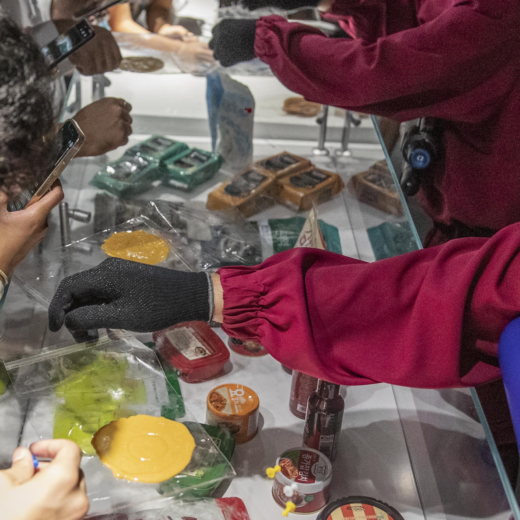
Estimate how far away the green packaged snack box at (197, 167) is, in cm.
288.9
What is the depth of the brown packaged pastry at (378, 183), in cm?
279.1
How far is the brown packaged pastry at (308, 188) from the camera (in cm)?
280.7
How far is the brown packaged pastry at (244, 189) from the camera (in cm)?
273.4
